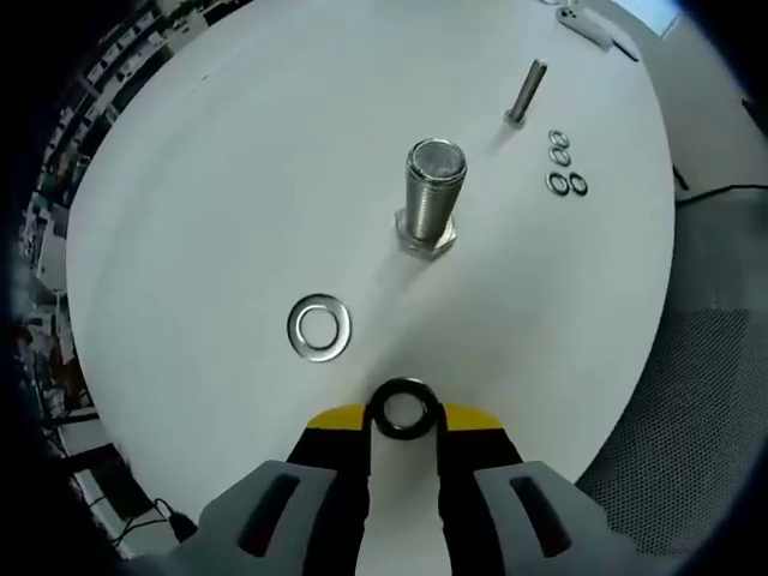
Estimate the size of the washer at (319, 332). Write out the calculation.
True span: about 3.7 cm
Edges: (319, 294), (319, 361)
Span in the image = 361 - 294 = 67 px
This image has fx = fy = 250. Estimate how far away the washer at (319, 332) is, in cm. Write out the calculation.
Distance from the camera = focal length * true span / span in the image = 250 * 3.7 / 67 = 13.8 cm
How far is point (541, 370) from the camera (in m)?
0.129
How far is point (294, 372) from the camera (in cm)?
13.1
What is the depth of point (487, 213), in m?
0.140
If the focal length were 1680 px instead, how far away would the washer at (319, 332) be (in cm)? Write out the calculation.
Distance from the camera = focal length * true span / span in the image = 1680 * 3.7 / 67 = 92.8 cm
